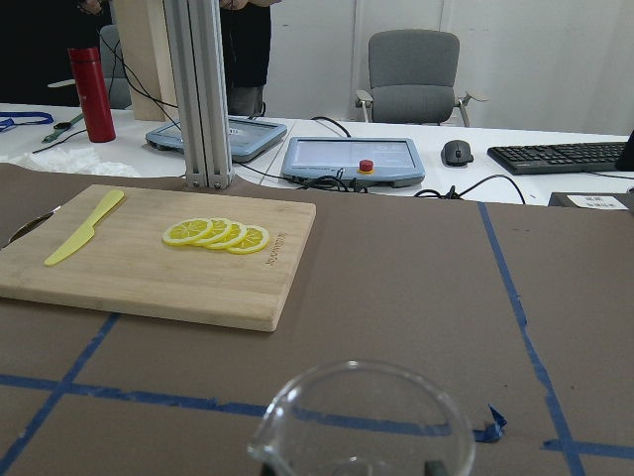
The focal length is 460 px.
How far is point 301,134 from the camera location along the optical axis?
1.22m

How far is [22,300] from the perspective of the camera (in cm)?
46.6

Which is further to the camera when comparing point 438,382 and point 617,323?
point 617,323

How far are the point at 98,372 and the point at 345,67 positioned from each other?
2.29 metres

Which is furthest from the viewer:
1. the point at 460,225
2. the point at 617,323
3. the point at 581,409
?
the point at 460,225

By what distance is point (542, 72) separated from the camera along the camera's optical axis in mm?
2345

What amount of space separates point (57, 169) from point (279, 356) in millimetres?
763

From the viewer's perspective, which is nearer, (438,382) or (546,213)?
(438,382)

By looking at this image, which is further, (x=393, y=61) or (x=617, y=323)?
(x=393, y=61)

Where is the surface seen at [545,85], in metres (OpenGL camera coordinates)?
(1.178, 0.781, -2.373)

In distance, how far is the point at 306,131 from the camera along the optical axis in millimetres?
1234

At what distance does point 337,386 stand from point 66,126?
47.43 inches

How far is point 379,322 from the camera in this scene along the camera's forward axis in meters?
0.45

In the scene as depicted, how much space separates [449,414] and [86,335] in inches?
12.86

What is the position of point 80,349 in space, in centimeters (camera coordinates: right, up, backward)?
(-21.3, -10.1, -41.0)

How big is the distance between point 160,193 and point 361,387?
41.4cm

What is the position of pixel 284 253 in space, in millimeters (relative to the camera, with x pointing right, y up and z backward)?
(-38, -19, -517)

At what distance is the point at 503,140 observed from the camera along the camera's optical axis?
1208 millimetres

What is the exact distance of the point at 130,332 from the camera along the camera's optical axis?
429 millimetres

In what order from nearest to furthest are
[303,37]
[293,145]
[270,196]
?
[270,196]
[293,145]
[303,37]

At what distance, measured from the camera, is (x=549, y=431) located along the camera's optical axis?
1.132 feet

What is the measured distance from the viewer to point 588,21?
2202mm

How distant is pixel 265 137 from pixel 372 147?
0.851ft
